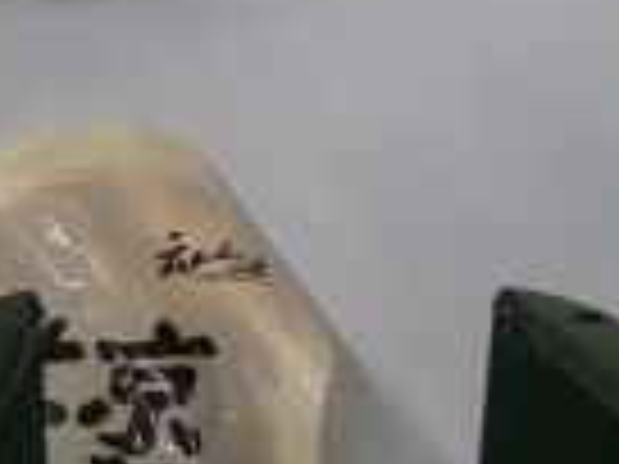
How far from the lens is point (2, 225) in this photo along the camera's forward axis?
5.72 inches

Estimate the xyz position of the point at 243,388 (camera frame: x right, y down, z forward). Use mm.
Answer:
(-9, 20, 123)

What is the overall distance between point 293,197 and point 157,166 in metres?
0.021

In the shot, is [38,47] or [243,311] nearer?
[243,311]

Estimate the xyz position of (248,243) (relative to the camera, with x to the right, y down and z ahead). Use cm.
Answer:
(-0.9, 0.2, 13.5)

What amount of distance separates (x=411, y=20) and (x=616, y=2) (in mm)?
30

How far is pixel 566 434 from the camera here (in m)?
0.082

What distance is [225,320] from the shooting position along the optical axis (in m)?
0.127

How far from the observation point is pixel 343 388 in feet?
0.435

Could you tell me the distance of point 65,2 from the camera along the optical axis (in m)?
0.179

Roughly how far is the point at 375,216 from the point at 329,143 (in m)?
0.015

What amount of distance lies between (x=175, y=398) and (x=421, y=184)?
0.048 meters

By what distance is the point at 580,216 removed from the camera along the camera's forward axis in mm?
141

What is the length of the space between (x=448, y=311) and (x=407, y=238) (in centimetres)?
1.3

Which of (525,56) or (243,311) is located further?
(525,56)

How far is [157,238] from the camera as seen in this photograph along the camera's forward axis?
13.6cm

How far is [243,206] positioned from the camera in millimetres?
150

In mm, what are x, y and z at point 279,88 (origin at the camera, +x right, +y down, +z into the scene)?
(-5, -23, 161)

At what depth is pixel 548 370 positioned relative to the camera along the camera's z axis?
0.085 metres

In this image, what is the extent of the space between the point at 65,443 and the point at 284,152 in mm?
57
